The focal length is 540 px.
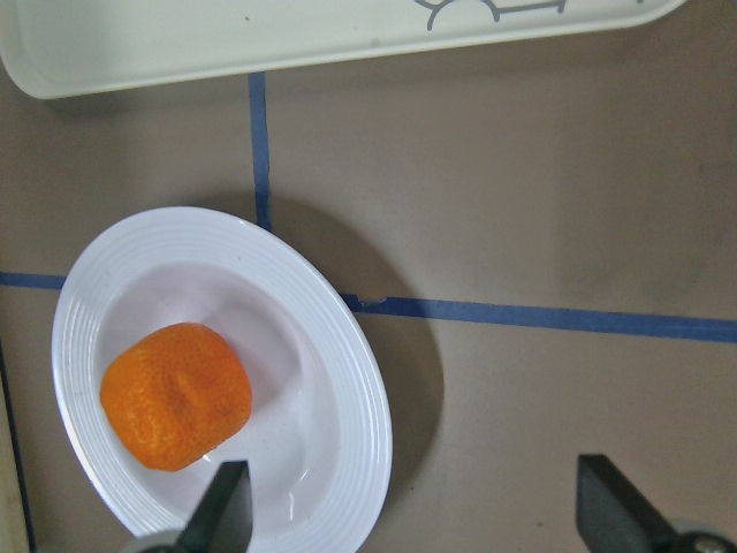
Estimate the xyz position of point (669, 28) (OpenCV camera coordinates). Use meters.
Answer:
(0.118, -0.098, 0.210)

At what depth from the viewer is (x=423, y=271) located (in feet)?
0.879

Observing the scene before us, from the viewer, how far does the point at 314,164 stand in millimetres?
278

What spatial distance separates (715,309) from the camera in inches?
8.84

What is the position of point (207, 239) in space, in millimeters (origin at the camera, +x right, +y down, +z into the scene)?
(-84, -19, 275)

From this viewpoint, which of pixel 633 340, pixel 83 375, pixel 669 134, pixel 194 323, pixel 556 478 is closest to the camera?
pixel 669 134

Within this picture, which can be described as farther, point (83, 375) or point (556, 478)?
point (83, 375)

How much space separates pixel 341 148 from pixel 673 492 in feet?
0.744

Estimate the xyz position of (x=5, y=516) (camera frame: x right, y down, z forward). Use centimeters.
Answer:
(-29.9, 19.6, 43.3)

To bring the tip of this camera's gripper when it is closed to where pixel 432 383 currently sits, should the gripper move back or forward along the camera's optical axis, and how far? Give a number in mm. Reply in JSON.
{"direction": "forward", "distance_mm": 119}

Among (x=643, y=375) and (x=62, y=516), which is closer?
(x=643, y=375)

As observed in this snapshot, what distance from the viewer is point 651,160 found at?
0.728 ft

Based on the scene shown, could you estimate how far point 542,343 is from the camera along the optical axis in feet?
0.833

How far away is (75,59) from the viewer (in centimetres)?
31.8

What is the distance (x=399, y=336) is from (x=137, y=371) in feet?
0.439

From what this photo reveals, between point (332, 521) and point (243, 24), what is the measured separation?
26.6 centimetres

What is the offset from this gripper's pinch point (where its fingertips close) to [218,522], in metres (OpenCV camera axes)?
(-0.045, -0.005, -0.045)

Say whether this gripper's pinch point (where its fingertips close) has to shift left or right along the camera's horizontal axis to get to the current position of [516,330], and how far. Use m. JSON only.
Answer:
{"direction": "right", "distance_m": 0.058}

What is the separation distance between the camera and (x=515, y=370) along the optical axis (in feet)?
0.857

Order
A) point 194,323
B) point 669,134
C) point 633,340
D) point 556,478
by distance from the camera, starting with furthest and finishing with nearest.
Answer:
point 194,323
point 556,478
point 633,340
point 669,134

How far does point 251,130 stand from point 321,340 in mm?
119

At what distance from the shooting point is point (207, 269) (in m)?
0.287

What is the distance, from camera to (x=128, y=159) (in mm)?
322

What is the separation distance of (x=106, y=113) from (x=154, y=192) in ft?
0.185

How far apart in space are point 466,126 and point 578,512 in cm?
16.7

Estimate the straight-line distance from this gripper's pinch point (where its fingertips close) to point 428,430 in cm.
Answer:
12.9

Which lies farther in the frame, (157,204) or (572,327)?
(157,204)
